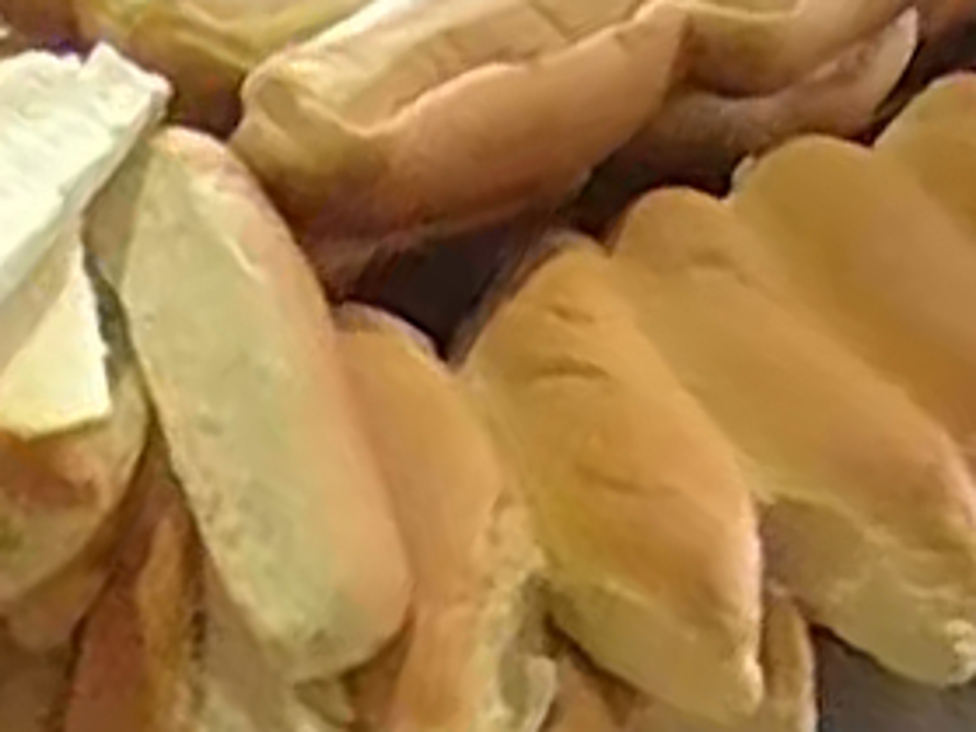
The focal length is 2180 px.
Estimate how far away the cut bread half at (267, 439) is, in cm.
51.9
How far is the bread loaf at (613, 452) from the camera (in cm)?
57.2
